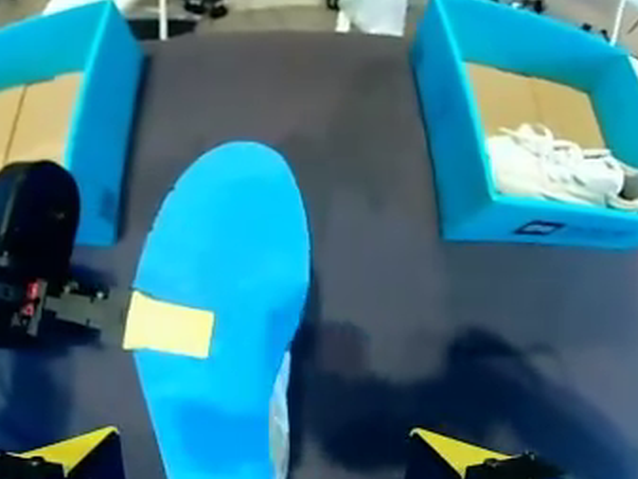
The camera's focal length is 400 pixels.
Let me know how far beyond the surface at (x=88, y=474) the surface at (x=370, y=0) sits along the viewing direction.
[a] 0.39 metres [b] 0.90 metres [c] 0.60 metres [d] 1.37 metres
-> d
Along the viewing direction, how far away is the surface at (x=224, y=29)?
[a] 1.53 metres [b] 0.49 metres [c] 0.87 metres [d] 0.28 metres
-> a
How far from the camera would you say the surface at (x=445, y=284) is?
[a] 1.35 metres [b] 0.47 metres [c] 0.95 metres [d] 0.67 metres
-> b
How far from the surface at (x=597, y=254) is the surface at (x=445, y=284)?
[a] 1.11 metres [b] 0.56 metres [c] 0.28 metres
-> c
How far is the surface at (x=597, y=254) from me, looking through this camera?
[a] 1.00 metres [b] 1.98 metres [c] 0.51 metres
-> c
